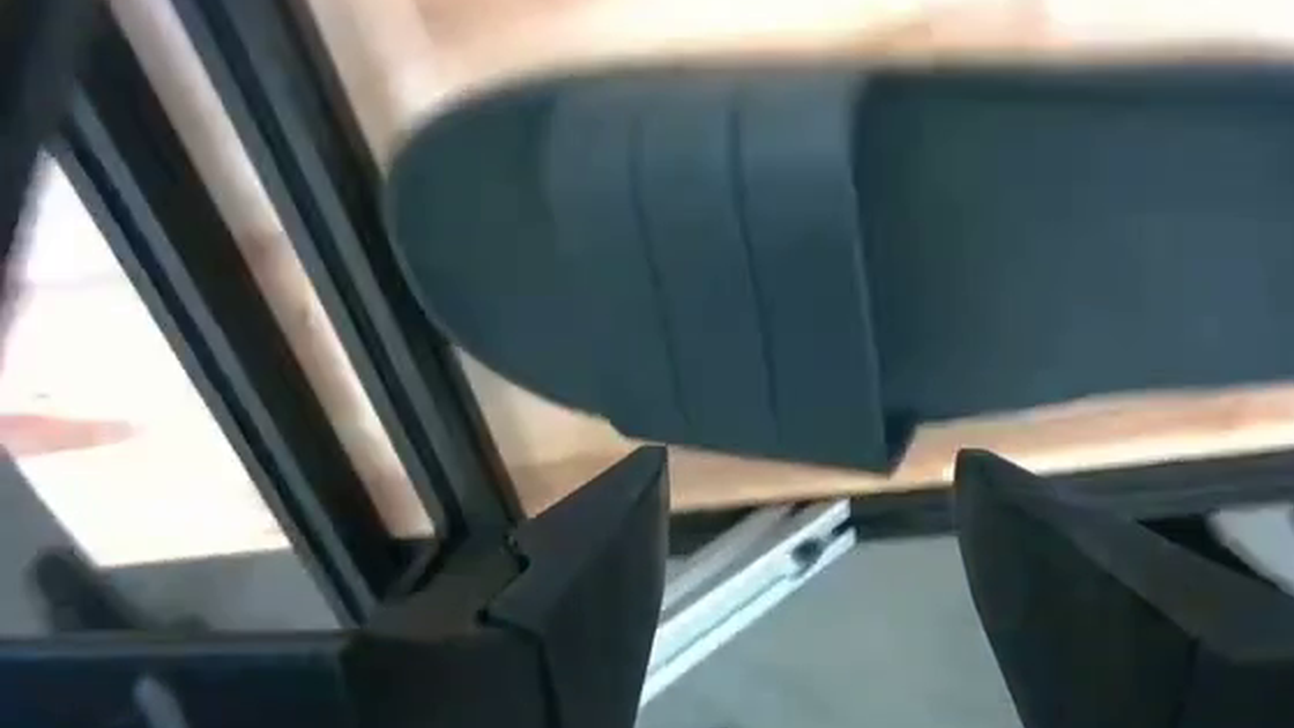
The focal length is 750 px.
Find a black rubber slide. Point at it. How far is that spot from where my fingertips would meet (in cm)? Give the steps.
Where the fingertips would meet: at (815, 480), depth ≈ 11.0 cm
Black rubber slide: at (1193, 229), depth ≈ 17.5 cm
Ahead = object depth - fingertip depth = 17.5 - 11.0 = 6.5 cm
Right of the fingertips ≈ 9.5 cm
Down from the fingertips ≈ -4.7 cm
Total distance = √(ahead² + right² + down²) = √(6.5² + 9.5² + (-4.7)²) = 12.4 cm
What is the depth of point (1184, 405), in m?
0.209
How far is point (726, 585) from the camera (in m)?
0.225
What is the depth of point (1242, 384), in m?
0.185
